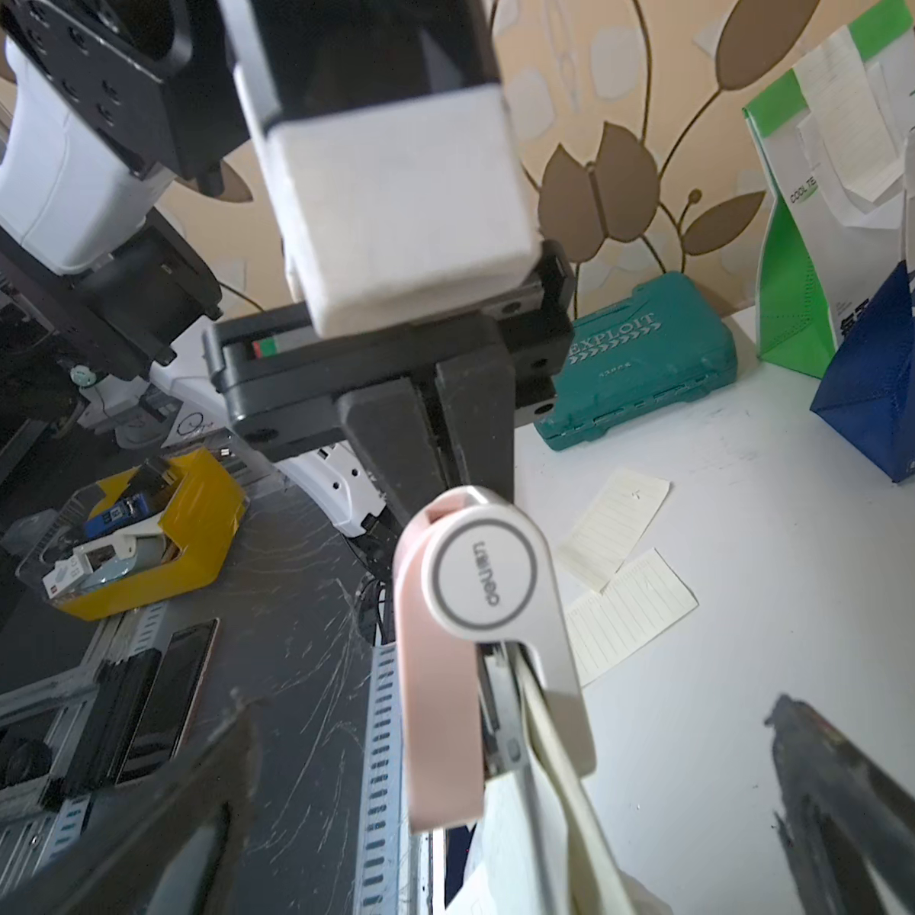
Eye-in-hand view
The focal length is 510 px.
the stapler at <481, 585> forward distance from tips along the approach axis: 28 millimeters
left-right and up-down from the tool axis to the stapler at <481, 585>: Left: 6 millimeters; up: 10 millimeters
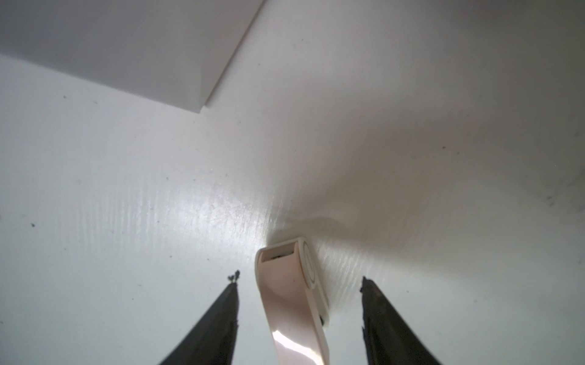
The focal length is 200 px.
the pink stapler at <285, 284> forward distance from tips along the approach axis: 6 millimeters
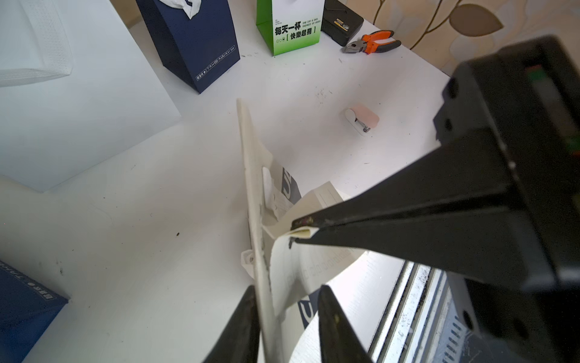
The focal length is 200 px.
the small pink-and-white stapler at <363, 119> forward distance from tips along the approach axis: 371 millimeters
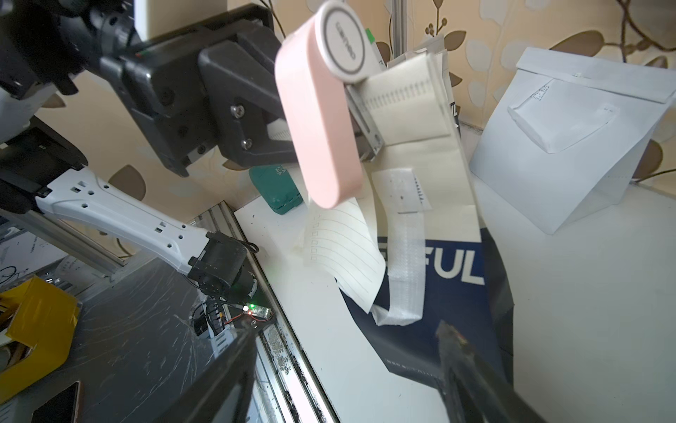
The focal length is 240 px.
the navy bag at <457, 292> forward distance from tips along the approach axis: 42 millimeters
